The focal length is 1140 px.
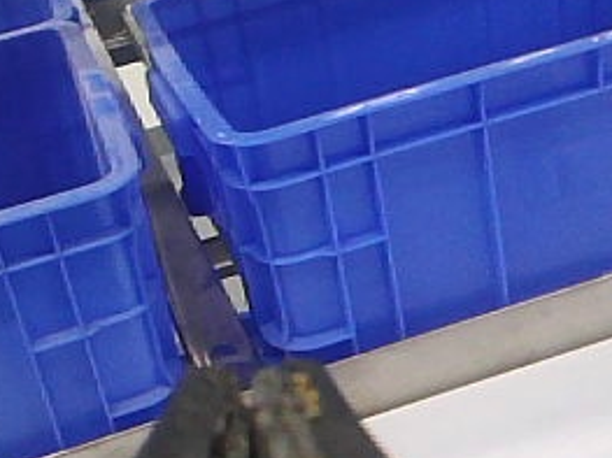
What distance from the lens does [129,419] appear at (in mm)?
631

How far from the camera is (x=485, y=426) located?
62.4 centimetres

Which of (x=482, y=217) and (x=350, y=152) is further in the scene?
(x=482, y=217)

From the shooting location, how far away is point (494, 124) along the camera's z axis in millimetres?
622

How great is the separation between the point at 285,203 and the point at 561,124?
0.161 m

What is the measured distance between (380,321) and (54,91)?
1.098 ft

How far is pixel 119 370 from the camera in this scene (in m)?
0.618

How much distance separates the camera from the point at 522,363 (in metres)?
0.679

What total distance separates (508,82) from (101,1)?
1.020 metres

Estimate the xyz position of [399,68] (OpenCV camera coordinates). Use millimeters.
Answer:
(75, -130, 923)

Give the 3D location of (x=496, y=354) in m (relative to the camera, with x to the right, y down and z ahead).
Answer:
(0.110, 0.072, 0.672)

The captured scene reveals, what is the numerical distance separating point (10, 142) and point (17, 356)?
29.6 centimetres

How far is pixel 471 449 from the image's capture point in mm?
605

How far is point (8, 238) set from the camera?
0.561 meters

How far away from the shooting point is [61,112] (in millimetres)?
850

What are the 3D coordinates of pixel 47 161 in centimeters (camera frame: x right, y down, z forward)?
(-19.8, -5.2, 86.3)

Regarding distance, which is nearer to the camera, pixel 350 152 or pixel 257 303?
pixel 350 152

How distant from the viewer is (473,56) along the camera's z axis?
0.938 metres

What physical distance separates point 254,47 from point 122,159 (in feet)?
1.020

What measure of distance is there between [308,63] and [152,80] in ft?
0.549
